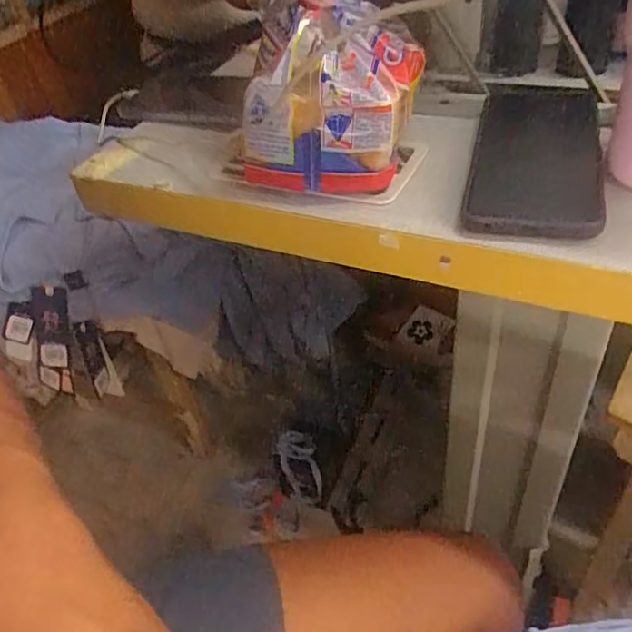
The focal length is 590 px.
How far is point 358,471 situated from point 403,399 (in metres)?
0.157

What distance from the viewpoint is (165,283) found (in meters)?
0.755

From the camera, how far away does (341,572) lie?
415 millimetres

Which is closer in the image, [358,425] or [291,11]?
[291,11]

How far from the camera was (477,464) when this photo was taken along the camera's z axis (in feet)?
1.946

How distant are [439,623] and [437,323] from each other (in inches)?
28.05

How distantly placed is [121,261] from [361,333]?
1.604 ft

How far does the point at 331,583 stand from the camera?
0.411 meters

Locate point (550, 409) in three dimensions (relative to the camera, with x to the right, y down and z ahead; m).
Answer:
(0.210, 0.083, 0.528)

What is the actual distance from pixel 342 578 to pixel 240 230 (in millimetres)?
252

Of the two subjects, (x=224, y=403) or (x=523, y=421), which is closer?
(x=523, y=421)

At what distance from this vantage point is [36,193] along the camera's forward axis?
2.642 ft

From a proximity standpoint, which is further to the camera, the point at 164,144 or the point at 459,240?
the point at 164,144

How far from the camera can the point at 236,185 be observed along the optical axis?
41.8 cm

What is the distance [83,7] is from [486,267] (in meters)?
1.048

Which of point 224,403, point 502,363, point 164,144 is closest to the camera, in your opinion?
point 164,144

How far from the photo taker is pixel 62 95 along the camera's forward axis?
0.980 meters

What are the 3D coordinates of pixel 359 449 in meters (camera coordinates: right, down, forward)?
(0.080, 0.246, 1.096)

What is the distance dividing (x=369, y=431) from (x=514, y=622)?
69.7 cm

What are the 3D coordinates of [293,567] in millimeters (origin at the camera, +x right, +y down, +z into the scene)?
(-16, 177, 420)

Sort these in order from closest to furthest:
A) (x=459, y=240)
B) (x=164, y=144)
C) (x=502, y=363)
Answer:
(x=459, y=240), (x=164, y=144), (x=502, y=363)

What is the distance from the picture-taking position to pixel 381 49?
0.359 metres

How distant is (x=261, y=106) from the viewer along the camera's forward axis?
359mm
